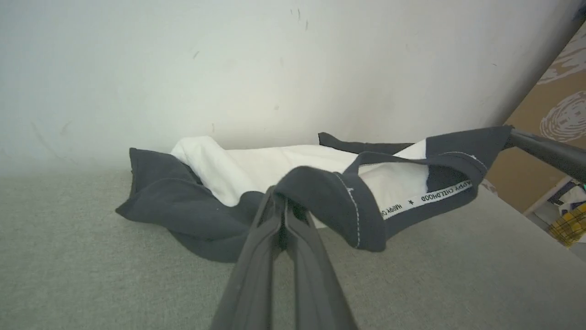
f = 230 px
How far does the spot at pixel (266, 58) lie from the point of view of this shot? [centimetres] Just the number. 38.8
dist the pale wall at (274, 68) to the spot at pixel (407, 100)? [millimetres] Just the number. 390
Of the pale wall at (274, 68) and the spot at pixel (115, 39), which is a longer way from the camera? pale wall at (274, 68)
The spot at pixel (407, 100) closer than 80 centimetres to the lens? yes
